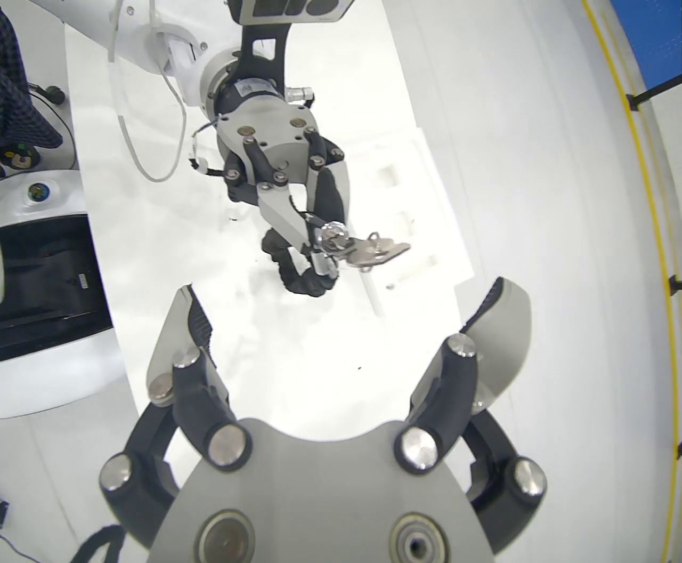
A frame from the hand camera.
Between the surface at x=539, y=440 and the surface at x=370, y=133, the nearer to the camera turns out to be the surface at x=370, y=133.
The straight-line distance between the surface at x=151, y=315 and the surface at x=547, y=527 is 234 centimetres.
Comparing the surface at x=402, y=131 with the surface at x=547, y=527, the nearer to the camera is the surface at x=402, y=131.
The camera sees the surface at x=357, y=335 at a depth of 47 centimetres.
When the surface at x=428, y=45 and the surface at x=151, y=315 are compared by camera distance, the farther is the surface at x=428, y=45.
